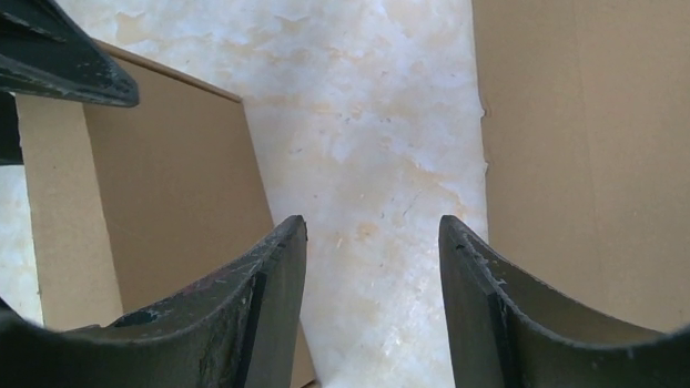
Operator: What about the box at pixel x=148, y=200, within 0.18 m of the jaw tips?
Robot: Yes
